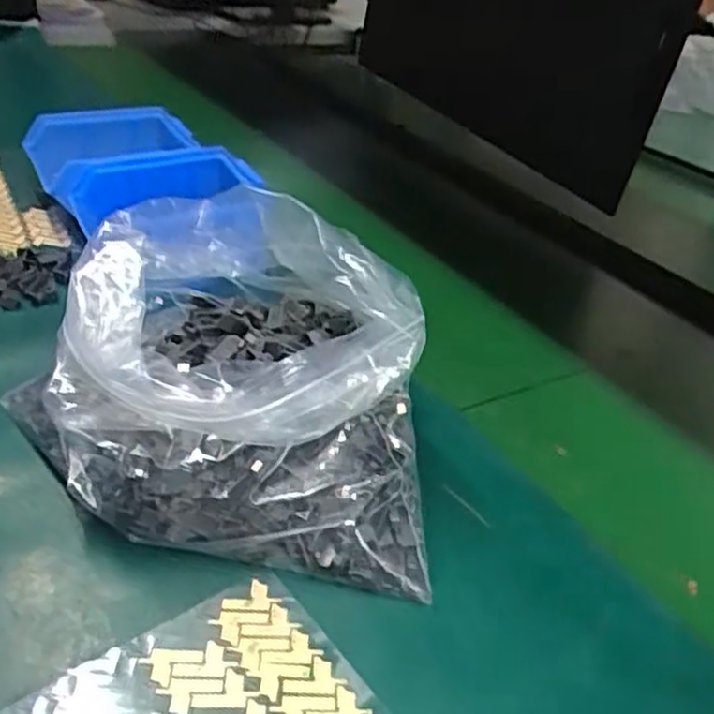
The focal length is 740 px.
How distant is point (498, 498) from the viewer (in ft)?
1.370

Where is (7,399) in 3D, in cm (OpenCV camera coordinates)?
(-20.9, 2.6, 43.6)

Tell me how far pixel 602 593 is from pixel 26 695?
27.1cm

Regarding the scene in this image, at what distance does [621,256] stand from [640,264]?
0.091 feet

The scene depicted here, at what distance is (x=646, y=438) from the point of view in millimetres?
487

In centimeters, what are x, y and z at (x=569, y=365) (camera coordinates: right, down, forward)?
(15.8, 0.7, 55.2)

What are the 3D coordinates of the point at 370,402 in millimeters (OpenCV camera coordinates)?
(7, 22, 355)

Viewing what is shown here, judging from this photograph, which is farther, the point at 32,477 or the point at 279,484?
the point at 32,477

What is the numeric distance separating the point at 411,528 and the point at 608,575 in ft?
0.354

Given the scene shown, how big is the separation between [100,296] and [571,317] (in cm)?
52.3

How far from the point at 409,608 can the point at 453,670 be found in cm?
3.6

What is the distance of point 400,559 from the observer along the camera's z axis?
1.176 ft

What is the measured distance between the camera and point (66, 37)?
3.738 ft

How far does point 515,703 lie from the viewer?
1.022ft

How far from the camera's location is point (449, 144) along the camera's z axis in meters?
0.920

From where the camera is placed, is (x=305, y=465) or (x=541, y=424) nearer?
(x=305, y=465)

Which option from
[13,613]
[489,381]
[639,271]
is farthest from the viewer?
[639,271]

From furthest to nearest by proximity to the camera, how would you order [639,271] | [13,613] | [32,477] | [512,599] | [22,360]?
[639,271], [22,360], [32,477], [512,599], [13,613]

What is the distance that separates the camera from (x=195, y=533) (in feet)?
1.167

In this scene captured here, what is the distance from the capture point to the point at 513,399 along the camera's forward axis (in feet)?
1.666

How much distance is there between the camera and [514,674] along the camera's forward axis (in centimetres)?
32.3

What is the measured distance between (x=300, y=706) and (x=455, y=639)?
0.259 feet

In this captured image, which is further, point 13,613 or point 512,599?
point 512,599
